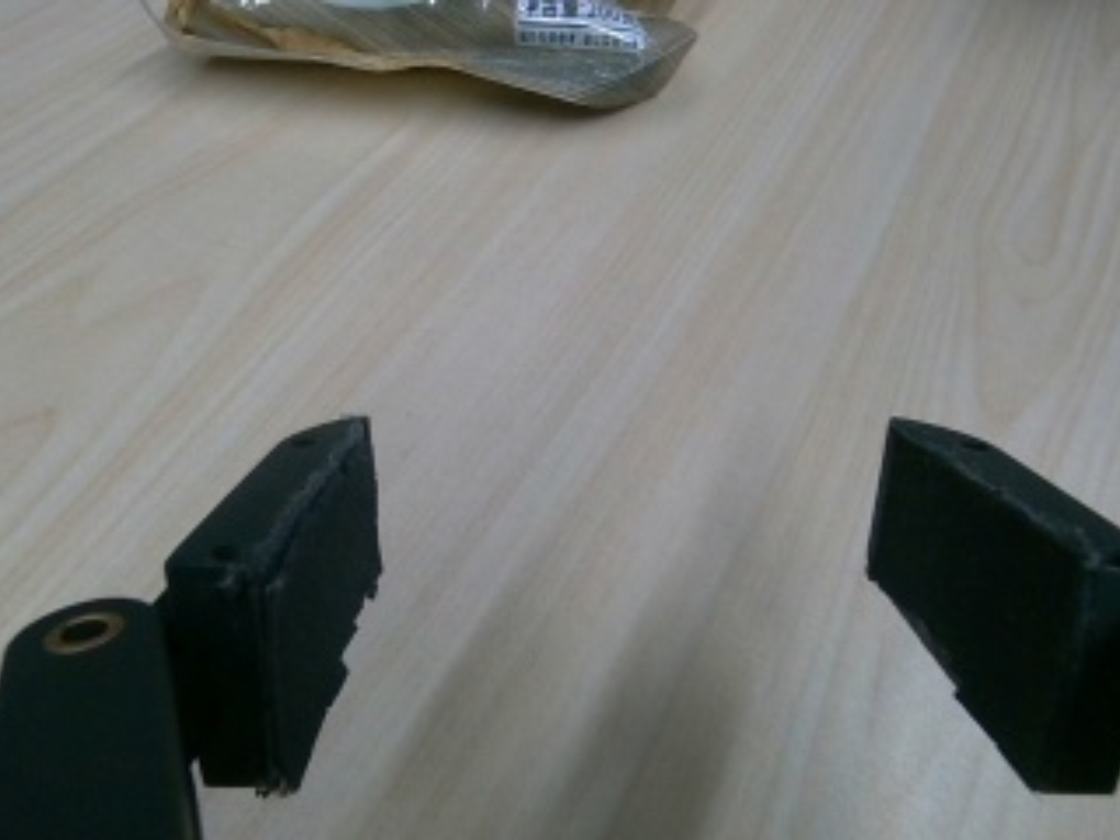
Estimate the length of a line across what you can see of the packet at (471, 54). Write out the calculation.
Physical size ≈ 13.1 cm
Endpoints: (201, 54), (684, 54)
Size in the image = 684 - 201 = 483 px
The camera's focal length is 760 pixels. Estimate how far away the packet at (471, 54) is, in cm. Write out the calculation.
Depth = focal length · physical size / size in the image = 760 · 13.1 / 483 = 20.6 cm
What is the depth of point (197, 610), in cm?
6.5
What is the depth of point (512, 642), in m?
0.130
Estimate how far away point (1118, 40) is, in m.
0.241
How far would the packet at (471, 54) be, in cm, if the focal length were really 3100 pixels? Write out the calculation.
Depth = focal length · physical size / size in the image = 3100 · 13.1 / 483 = 84.1 cm
